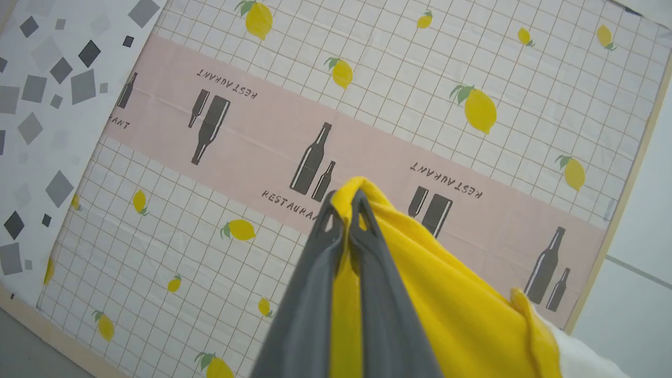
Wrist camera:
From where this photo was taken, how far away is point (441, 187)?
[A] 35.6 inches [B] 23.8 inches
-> B
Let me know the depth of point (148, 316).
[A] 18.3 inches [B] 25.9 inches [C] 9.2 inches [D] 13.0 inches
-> B
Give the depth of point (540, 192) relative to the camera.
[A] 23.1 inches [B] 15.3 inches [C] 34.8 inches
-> A
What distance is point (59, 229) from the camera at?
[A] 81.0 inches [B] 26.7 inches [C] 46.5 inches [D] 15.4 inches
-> B
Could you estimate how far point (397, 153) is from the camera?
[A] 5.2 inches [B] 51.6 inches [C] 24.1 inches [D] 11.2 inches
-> C
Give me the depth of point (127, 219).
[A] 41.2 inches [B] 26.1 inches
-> B
